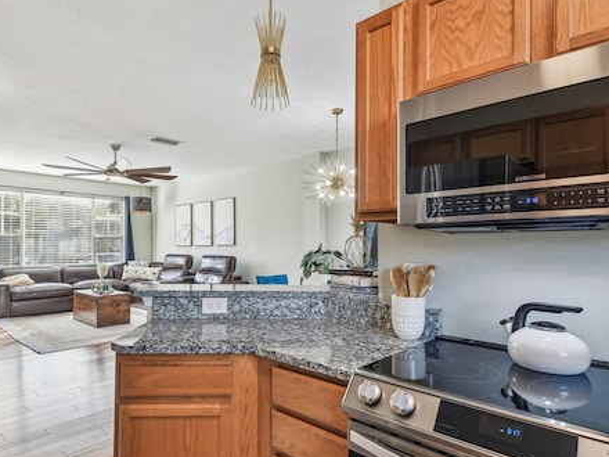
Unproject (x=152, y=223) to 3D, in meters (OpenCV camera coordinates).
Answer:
(-3.62, -0.11, 9.32)

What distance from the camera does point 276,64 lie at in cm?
156

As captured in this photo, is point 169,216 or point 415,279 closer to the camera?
point 415,279

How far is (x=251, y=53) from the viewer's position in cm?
299

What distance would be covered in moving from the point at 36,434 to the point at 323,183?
12.1 ft

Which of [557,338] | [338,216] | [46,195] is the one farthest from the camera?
[46,195]

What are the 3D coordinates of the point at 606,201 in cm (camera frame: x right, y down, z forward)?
(77, -7, 108)

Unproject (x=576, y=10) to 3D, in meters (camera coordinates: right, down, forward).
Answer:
(0.77, -0.62, 1.23)

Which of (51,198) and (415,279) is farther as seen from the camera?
(51,198)

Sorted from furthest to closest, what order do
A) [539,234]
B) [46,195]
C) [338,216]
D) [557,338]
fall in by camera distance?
[46,195] > [338,216] > [539,234] > [557,338]

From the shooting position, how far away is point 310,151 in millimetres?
6113

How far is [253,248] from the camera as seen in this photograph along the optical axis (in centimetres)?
707

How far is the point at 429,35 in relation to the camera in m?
1.51

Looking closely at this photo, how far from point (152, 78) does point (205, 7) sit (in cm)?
118

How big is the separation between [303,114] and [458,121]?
126 inches

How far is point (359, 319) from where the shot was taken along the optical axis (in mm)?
1830

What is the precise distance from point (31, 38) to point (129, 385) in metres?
2.60

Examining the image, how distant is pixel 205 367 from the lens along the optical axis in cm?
138

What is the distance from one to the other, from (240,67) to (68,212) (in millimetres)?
6455

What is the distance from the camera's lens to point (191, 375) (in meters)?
1.37

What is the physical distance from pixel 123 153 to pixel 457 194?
5774 millimetres

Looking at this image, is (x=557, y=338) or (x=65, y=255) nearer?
(x=557, y=338)

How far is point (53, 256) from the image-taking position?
7.62 metres
